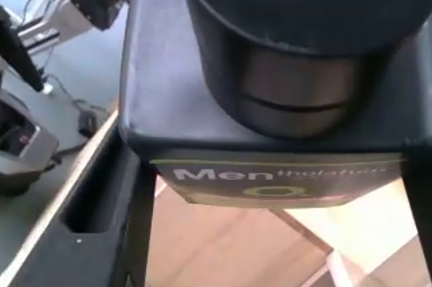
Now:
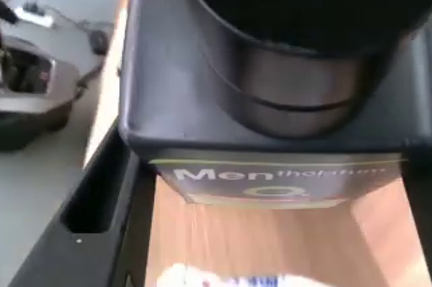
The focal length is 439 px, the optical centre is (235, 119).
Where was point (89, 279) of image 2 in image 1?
on the gripper
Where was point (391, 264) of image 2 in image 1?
out of view
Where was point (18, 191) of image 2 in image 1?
out of view
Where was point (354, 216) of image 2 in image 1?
out of view
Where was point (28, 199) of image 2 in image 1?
out of view
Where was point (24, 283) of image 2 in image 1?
on the gripper
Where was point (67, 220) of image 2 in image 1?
on the gripper
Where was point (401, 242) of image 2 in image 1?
out of view
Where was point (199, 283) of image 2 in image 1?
out of view
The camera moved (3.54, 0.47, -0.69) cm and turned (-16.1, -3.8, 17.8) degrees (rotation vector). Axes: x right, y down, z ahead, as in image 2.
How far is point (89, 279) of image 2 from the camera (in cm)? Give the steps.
Same point in image 1: it moves with the camera, so can't triangulate
Depth by eye ≈ 7.4 cm
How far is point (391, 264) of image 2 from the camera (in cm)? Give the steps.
Same point in image 1: out of view, so can't triangulate
Depth by eye ≈ 77.0 cm
